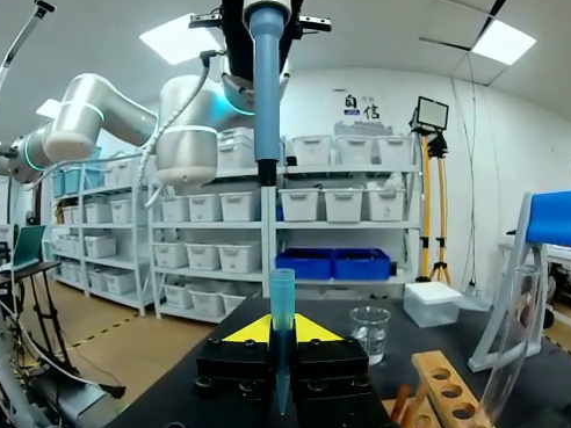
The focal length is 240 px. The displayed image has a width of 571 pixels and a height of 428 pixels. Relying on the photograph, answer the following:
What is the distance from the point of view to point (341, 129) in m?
2.283

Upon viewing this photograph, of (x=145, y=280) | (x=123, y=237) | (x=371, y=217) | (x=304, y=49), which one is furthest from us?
(x=123, y=237)

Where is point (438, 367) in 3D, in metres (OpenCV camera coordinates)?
(0.152, 0.148, 0.171)

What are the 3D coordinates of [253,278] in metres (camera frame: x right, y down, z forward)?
(-0.254, 0.513, 1.887)

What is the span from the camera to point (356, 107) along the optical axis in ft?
7.421

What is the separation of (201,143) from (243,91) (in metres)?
0.097

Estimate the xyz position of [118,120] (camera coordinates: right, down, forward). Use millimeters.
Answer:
(-388, -227, 447)

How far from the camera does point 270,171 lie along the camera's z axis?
95mm

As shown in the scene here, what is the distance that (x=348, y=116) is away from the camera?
2.277 m

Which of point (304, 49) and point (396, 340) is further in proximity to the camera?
point (304, 49)

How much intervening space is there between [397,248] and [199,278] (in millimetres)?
1963

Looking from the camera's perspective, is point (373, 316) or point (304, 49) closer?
point (373, 316)

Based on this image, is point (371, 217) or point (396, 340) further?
point (371, 217)

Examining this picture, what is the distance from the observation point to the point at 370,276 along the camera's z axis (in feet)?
5.390

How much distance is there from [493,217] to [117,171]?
4172 mm

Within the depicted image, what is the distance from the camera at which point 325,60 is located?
2199mm

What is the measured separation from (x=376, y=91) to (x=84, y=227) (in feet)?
13.123

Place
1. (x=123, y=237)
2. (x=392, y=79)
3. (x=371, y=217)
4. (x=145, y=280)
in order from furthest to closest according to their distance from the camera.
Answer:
(x=123, y=237), (x=145, y=280), (x=392, y=79), (x=371, y=217)

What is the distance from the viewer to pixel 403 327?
436mm

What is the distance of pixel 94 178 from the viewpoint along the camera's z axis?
8.542ft

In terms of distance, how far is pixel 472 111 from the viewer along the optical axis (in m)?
1.996

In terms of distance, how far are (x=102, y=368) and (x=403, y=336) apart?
1799 millimetres

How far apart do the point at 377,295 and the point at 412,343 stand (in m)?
1.834
